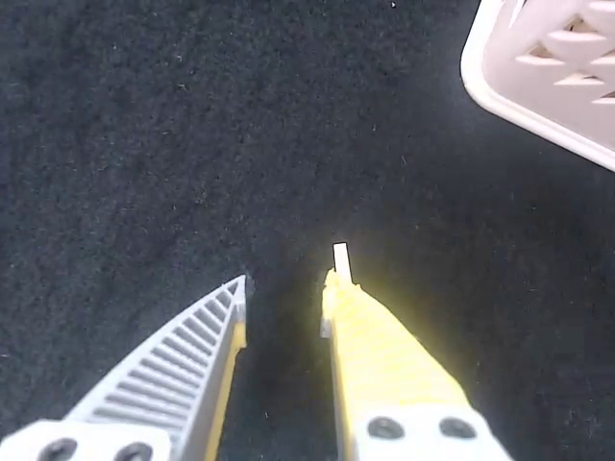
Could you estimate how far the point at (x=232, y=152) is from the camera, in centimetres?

16.0 centimetres.

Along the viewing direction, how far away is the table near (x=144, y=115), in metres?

0.156 metres.

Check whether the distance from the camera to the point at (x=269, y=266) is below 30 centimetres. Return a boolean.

True

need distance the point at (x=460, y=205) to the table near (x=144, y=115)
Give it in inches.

4.9 inches.

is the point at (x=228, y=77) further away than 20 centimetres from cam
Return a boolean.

False

